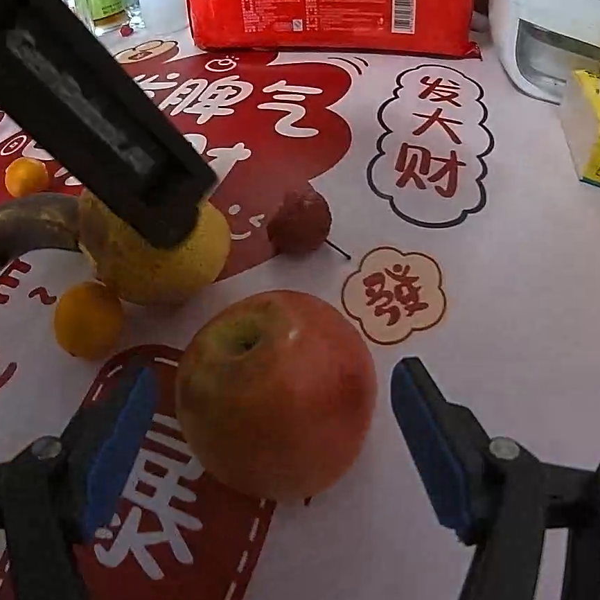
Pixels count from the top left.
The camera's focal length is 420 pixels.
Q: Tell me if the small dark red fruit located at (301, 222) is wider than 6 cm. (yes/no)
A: No
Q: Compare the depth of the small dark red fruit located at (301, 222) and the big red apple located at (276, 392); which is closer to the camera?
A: The big red apple
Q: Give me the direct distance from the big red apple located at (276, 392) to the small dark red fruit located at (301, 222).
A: 105 mm
